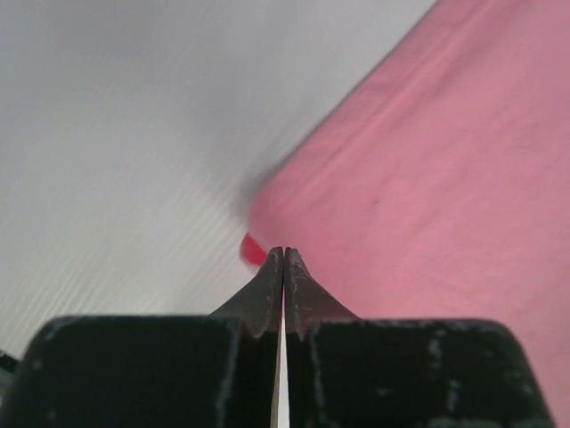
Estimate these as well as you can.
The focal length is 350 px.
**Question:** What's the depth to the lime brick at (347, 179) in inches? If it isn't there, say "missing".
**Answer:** missing

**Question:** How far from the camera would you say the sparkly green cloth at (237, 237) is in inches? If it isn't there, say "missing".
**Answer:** missing

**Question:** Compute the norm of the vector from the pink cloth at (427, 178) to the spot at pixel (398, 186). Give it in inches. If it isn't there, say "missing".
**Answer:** 0.7 in

